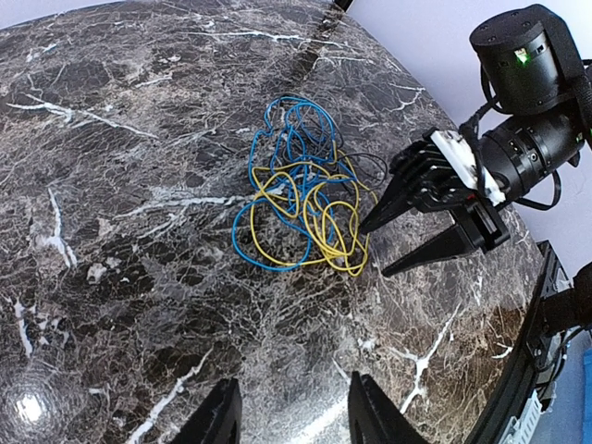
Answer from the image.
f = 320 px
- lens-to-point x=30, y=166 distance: 8.0 in
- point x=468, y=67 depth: 20.4 in
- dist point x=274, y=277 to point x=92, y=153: 7.4 in
